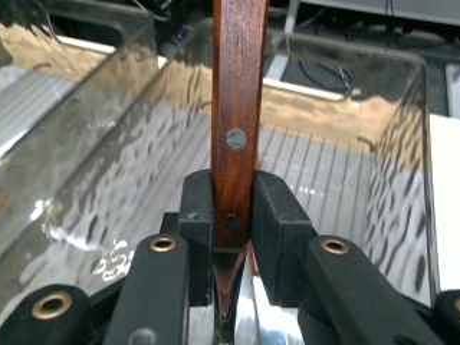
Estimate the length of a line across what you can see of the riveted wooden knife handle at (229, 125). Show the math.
Physical size ~ 1.3 cm
Opposite edges: (211, 125), (257, 126)
Size in pixels = sqrt((257 - 211)**2 + (126 - 125)**2) = 46 px
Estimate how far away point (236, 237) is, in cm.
9.4
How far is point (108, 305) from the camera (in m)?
0.065
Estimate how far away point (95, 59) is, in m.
0.300
